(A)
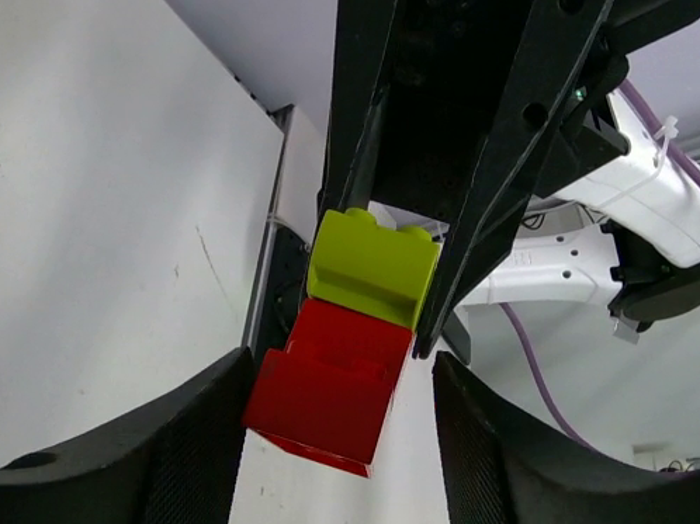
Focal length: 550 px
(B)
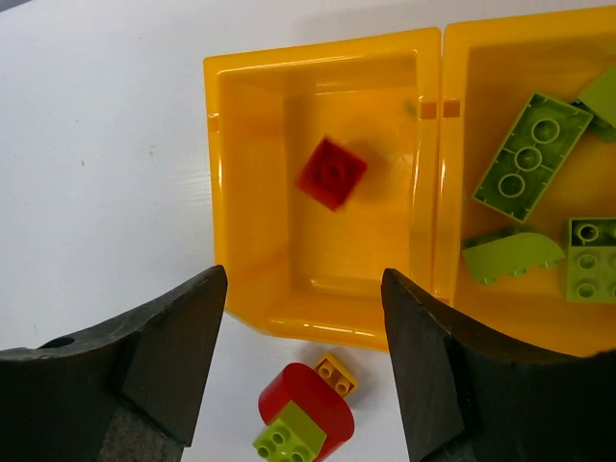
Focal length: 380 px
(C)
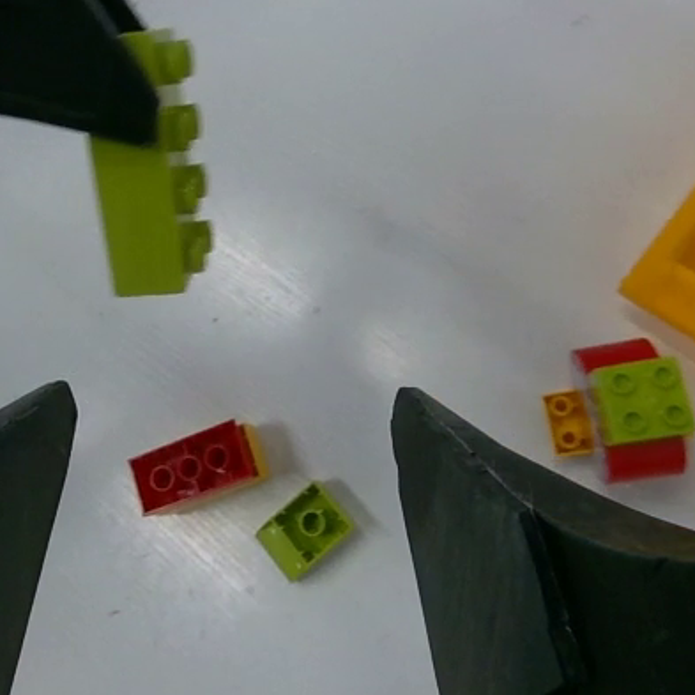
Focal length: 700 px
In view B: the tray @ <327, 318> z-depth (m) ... 0.24
